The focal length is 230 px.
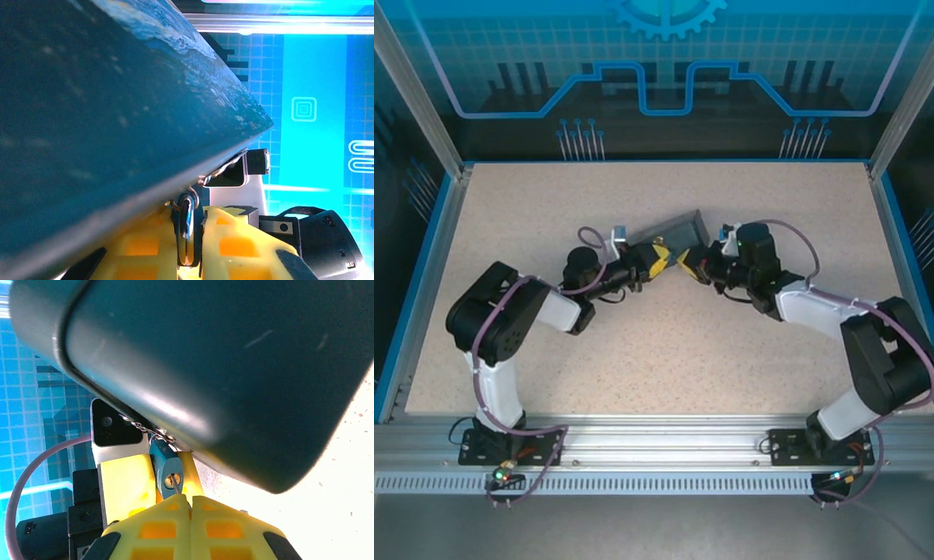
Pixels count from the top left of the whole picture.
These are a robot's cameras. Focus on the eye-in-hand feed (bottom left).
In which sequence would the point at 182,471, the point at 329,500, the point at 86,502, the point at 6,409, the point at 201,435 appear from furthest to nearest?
the point at 6,409 → the point at 329,500 → the point at 86,502 → the point at 182,471 → the point at 201,435

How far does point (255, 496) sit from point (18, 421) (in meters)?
0.653

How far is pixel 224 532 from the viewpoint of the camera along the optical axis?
72mm

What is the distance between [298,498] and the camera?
0.706 ft

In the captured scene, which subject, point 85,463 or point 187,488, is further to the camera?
point 85,463

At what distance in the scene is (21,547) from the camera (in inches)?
7.71

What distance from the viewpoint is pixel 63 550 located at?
0.203 meters

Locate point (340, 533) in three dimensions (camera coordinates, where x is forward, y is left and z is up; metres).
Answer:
(0.181, -0.122, -0.089)

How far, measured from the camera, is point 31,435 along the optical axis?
24.79 inches

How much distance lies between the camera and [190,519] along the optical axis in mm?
70

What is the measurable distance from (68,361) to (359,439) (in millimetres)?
186

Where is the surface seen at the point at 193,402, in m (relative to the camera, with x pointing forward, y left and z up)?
(0.058, -0.001, 0.005)

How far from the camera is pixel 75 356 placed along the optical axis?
0.206 feet

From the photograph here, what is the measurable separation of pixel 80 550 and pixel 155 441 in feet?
0.346

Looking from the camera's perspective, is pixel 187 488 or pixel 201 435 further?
pixel 187 488

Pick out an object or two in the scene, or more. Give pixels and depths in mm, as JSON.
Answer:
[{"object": "box", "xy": [234, 368], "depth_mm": 55}, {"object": "padlock", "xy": [165, 469], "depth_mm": 109}, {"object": "brass-coloured keyhole", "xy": [170, 481], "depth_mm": 113}]

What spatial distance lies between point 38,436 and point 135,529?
69.9 cm

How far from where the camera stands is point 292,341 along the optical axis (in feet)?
0.178
